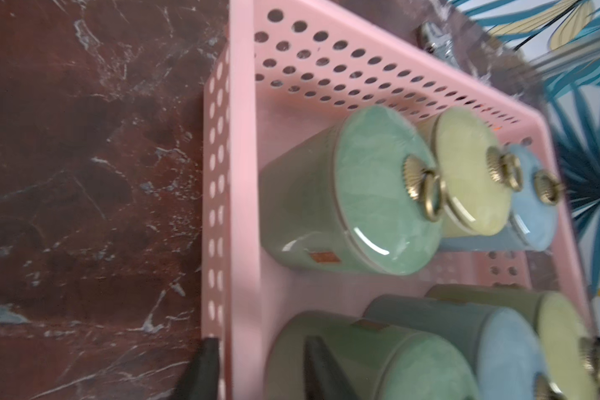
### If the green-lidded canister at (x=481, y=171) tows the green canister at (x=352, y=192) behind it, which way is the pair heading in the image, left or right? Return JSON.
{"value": "right"}

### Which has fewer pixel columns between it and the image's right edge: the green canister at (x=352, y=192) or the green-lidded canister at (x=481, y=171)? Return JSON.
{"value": "the green-lidded canister"}

